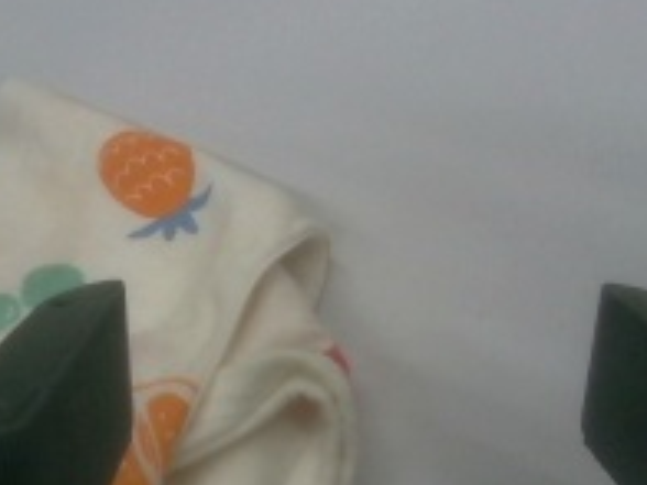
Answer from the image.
### The point at [490, 404] and the point at [457, 117]: which is further from the camera?
the point at [457, 117]

### how far away is the point at [536, 136] from the camera in this shot
18.1 centimetres

### Between the point at [278, 473] and the point at [414, 305], what's closest to the camera?
the point at [278, 473]

### Camera-to-point at [493, 202] range?
17.2 centimetres

